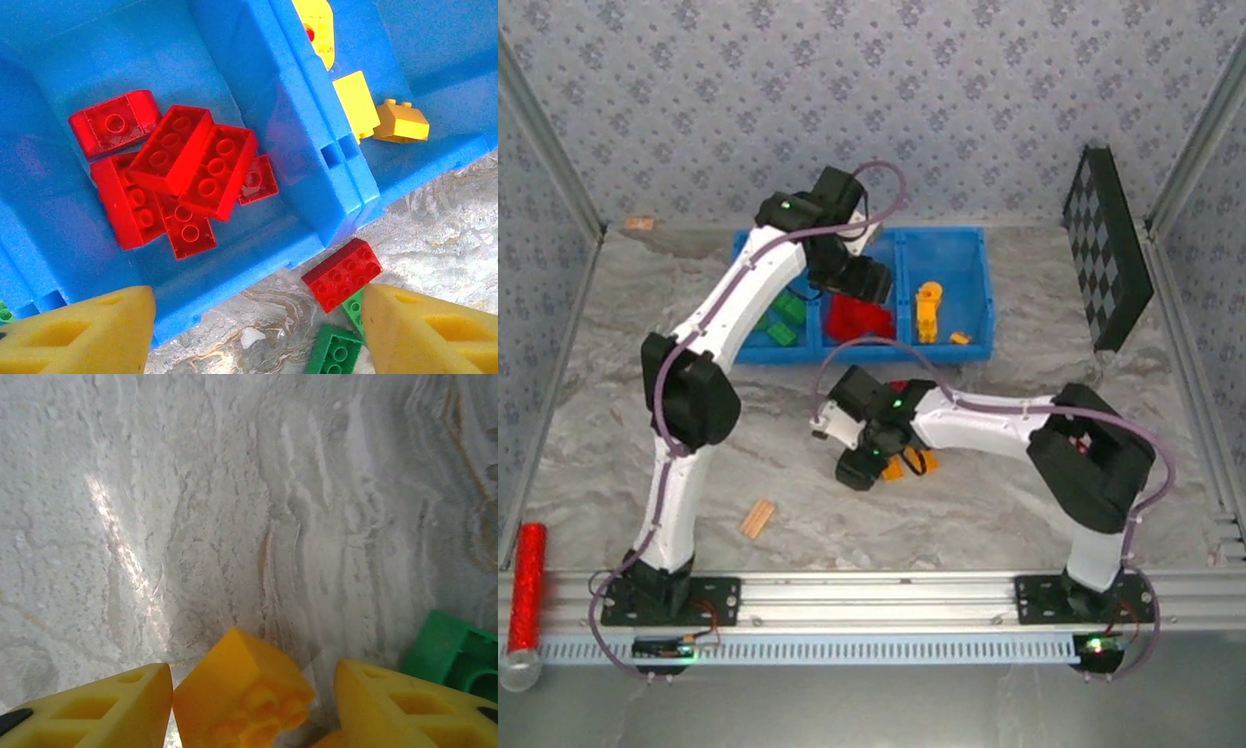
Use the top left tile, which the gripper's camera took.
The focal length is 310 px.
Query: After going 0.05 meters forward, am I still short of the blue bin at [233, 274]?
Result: Yes
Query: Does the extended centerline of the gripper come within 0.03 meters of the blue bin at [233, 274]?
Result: No
